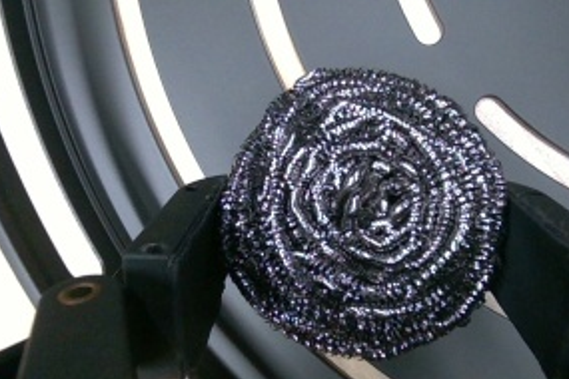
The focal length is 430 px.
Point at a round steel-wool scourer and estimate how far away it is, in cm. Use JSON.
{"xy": [364, 194], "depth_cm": 7.1}
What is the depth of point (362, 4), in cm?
12.3
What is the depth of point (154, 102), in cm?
12.8
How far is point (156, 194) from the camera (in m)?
0.128
